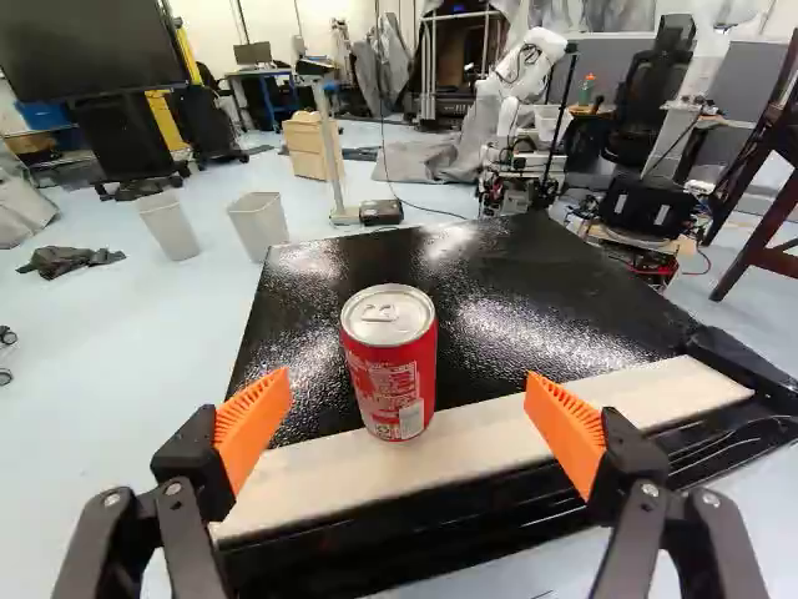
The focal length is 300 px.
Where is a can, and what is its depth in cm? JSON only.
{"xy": [390, 373], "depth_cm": 17.2}
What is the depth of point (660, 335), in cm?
29.4
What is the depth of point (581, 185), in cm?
273.3
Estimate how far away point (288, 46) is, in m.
5.739
